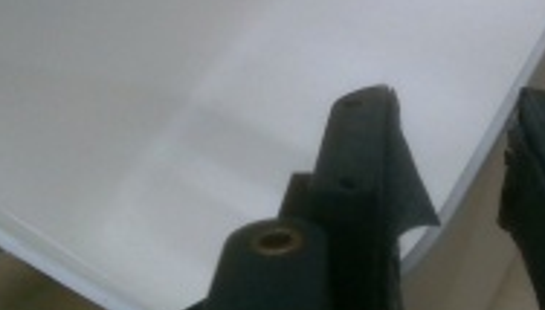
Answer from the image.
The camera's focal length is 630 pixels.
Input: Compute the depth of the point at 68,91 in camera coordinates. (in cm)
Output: It's roughly 26.7 cm from the lens.
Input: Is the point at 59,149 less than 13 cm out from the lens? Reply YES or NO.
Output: NO
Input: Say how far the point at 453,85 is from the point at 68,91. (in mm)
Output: My estimate is 159 mm.
